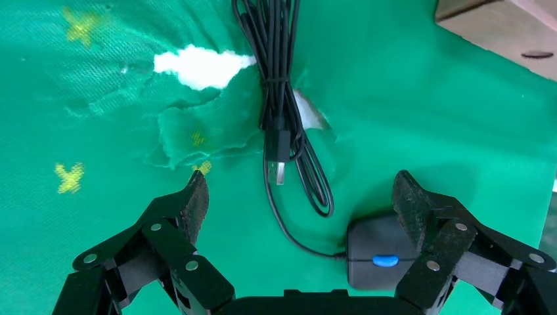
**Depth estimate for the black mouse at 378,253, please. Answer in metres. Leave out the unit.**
0.182

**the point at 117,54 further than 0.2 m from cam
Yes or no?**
no

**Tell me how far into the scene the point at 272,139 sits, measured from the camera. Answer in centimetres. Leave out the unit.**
14.9

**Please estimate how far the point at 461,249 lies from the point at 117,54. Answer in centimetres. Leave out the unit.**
16.0

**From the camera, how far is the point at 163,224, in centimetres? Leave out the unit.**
10.0

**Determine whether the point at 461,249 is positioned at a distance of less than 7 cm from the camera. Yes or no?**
no

